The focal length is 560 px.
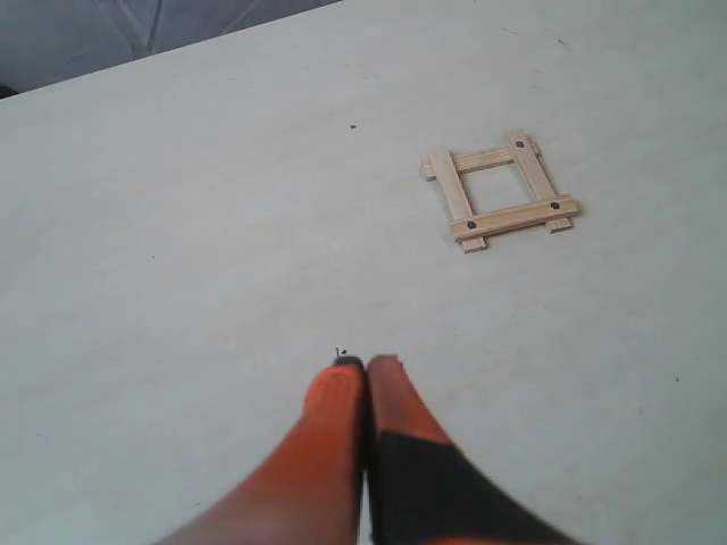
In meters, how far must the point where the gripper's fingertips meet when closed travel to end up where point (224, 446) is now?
0.293

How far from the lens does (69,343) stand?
42.0 cm

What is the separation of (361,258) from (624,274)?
0.691ft

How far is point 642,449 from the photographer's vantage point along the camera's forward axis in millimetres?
375

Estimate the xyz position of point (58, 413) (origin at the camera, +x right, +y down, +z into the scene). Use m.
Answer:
(-0.210, 0.116, 0.392)

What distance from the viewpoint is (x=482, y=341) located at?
0.419 metres

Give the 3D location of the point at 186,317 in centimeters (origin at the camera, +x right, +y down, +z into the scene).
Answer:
(-13.4, 5.4, 43.2)

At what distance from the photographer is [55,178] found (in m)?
0.511

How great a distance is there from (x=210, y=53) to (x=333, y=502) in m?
0.614

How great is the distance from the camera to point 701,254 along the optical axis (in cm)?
46.1

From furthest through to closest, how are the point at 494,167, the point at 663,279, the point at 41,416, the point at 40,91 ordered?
the point at 40,91 > the point at 494,167 > the point at 663,279 > the point at 41,416

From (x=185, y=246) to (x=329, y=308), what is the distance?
0.445ft

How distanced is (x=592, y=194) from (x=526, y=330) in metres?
0.154

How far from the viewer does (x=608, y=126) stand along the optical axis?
0.543 metres

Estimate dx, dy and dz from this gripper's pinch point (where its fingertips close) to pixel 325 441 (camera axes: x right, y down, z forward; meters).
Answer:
(-0.007, -0.003, -0.037)

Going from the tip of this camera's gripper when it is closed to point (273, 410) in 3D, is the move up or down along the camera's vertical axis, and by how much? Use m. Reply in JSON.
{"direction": "down", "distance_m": 0.082}

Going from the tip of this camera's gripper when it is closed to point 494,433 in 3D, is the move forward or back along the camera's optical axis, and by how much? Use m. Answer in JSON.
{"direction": "forward", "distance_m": 0.262}

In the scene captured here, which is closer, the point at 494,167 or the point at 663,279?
the point at 663,279

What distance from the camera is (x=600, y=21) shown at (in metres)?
0.636

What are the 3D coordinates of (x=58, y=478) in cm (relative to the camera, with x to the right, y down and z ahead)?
(-19.7, 15.1, 36.8)

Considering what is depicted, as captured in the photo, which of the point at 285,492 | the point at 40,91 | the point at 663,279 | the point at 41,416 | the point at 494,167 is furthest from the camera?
the point at 40,91

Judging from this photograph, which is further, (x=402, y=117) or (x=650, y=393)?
(x=402, y=117)

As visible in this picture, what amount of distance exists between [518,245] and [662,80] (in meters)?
0.271

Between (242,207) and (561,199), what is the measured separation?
0.904ft

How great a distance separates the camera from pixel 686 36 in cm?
61.9

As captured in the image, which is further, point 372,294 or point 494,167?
point 494,167

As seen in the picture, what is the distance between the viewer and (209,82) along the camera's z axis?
584 mm
